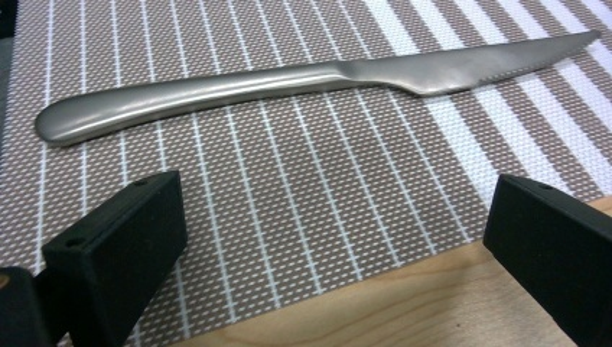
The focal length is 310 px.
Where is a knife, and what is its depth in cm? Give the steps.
Location: (289, 83)
Edges: (34, 124), (582, 49)
Size in the image = sqrt((582 - 34)**2 + (124 - 49)**2) = 553 px
Real size ~ 21.9 cm
Depth = focal length * real size / size in the image = 310 * 21.9 / 553 = 12.3 cm
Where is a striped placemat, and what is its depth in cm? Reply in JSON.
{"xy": [303, 188], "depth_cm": 10.6}
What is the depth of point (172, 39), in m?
0.133
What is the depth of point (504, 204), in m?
0.080
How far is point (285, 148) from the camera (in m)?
0.113
